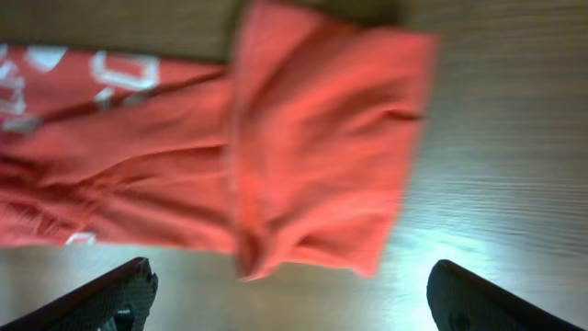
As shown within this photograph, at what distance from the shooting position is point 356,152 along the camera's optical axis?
222 millimetres

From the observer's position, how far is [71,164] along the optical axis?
263 millimetres

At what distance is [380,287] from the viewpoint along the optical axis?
0.283m

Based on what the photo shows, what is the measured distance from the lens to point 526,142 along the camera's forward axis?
0.714 ft

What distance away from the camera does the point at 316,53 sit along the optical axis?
20.4 centimetres

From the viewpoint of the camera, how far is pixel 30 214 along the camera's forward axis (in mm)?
286

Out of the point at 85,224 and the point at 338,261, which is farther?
the point at 85,224

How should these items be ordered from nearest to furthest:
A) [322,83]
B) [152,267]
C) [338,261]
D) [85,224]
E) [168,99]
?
[322,83] < [168,99] < [338,261] < [85,224] < [152,267]

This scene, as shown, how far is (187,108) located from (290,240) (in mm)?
139

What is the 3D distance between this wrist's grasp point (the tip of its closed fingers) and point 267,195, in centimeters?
14.9

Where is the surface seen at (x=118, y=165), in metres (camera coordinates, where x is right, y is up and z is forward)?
(-0.150, -0.001, 0.259)

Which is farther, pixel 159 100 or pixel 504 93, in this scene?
pixel 159 100

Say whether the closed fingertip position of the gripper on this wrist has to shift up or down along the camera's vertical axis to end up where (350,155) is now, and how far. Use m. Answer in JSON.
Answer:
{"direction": "up", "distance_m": 0.041}

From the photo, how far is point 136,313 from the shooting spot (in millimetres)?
85

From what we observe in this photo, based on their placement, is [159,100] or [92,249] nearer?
[159,100]

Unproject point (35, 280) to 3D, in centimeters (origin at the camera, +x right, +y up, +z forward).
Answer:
(-30.8, -14.0, 35.6)

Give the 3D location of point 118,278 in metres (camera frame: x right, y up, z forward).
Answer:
(-0.045, -0.030, 0.077)

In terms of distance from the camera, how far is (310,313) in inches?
12.15

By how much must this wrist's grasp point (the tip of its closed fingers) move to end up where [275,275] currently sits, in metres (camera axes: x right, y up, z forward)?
(-0.016, -0.076, 0.202)

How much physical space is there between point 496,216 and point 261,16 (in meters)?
0.240

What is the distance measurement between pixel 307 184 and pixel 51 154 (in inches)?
9.03

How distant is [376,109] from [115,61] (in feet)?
0.684

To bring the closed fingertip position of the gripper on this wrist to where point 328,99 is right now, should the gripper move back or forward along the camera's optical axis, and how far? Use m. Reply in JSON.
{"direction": "forward", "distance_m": 0.117}

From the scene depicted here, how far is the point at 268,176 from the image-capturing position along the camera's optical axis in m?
0.235

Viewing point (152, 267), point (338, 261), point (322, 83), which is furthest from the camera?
point (152, 267)

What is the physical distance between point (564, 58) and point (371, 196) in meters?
0.157

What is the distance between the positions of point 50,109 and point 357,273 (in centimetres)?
31.1
